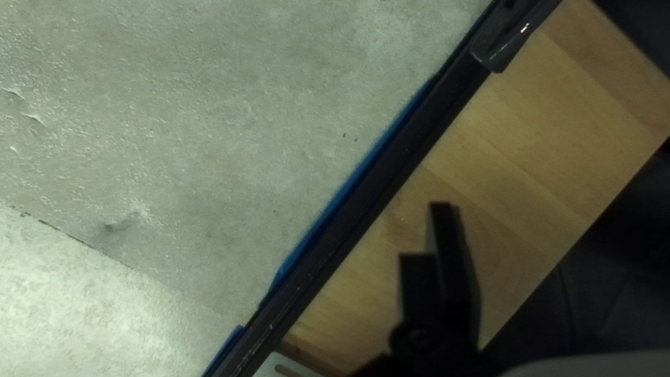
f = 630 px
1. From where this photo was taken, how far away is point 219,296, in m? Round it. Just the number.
0.40
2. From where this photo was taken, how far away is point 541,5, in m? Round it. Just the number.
0.32
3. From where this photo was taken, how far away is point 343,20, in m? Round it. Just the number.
0.35
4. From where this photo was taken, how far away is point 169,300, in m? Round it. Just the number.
0.39
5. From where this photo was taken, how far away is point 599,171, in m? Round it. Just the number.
0.41
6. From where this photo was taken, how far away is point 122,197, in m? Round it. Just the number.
0.37
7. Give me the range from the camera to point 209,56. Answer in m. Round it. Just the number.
0.35
